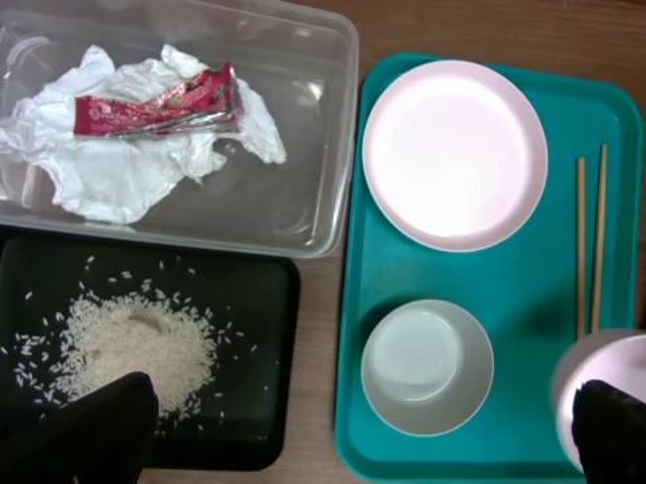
Q: Along the viewing direction, how far away is the surface at <366, 248>?
A) 196.4 cm B) 42.5 cm C) 91.3 cm D) 422.3 cm
A: B
Q: In this picture, how far from the camera is the surface at <351, 432>?
A) 41.7 cm B) 22.1 cm
A: A
Q: is the surface at <191, 152> further away than 51 cm from cam
A) No B) Yes
A: A
